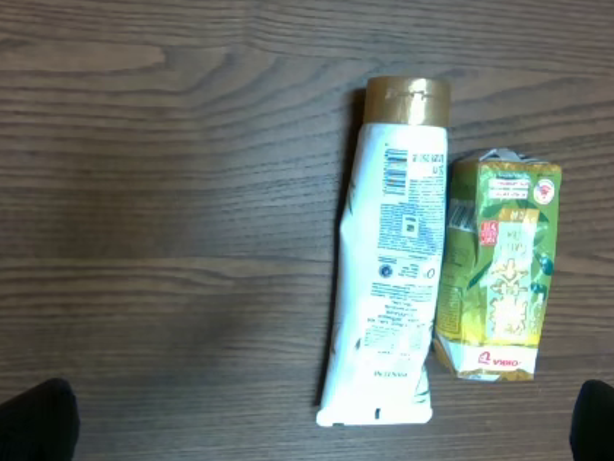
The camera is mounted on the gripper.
<question>If the packet located at (498,267) started tipping sideways toward the tube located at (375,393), which side of the packet located at (498,267), right or left as the camera sees it, would need a brace?</question>
<answer>left</answer>
<question>Suppose someone at the camera is told the packet located at (498,267) is rightward of the tube. Were they told the truth?</question>
<answer>yes</answer>
